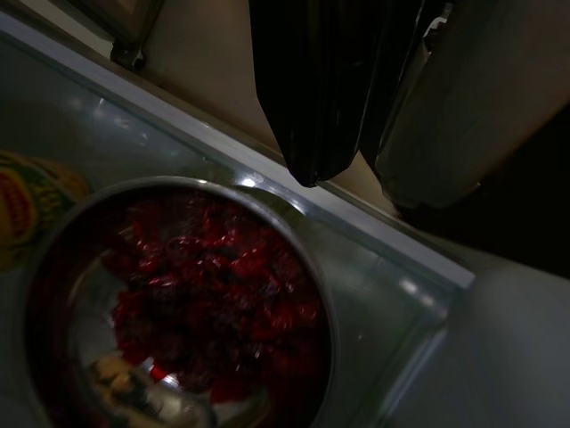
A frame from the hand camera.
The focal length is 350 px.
### What's the depth of the point at (159, 292) in this frame? Use cm. Return JSON.
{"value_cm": 22.4}

### distance camera the point at (166, 382)
Use cm. Return JSON.
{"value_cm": 22.8}

### If I drew a straight line from the point at (205, 192) to the point at (191, 181), how long would it be? Use cm. Return JSON.
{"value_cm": 1.0}

### Distance from the point at (159, 292) to the point at (185, 310)? Use cm. Return JSON.
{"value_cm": 2.0}

### Please determine whether the point at (15, 178) is closer to the camera than the point at (185, 310). Return JSON.
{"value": true}

### Can you measure the point at (15, 178) to the point at (112, 373)? Use cm. Return JSON.
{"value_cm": 13.3}

### In this picture, how far from the camera is the point at (191, 181)? Use cm. Return JSON.
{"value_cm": 20.8}

### So how far away from us is the point at (112, 373) in this picture? Use cm. Return JSON.
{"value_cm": 22.5}

